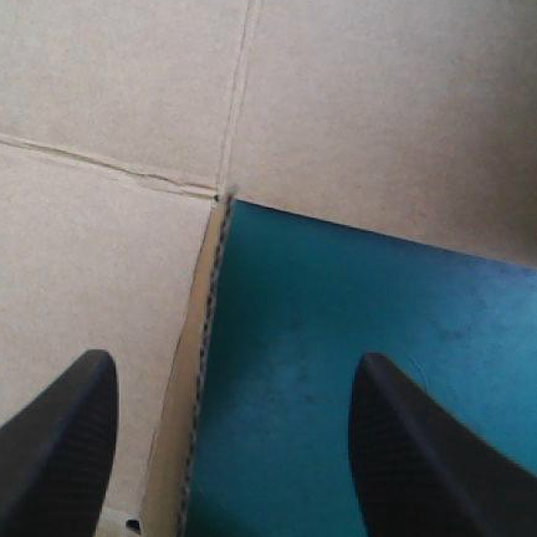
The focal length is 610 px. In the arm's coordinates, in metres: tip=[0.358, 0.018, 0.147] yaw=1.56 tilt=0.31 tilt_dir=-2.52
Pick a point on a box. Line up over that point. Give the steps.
Box: at (44, 126)
Where the gripper would land: (271, 314)
Error right in the picture ≈ -0.075 m
Error up in the picture ≈ 0.056 m
Picture right, in the arm's axes = (cos(yaw), sin(yaw)) = (cos(1.56), sin(1.56)) = (0.011, 1.000)
Picture up, in the arm's axes = (-sin(yaw), cos(yaw)) = (-1.000, 0.011)
Move = error right · picture right + error up · picture up = -0.075 · (0.011, 1.000) + 0.056 · (-1.000, 0.011) = (-0.057, -0.074) m
Goal = tip + move = (0.358, 0.018) + (-0.057, -0.074) = (0.301, -0.056) m
Distance to move = √((-0.057)² + (-0.074)²) = 0.093 m
Lined up to begin with (within 0.02 m)? 0.093 ≥ 0.02, so no
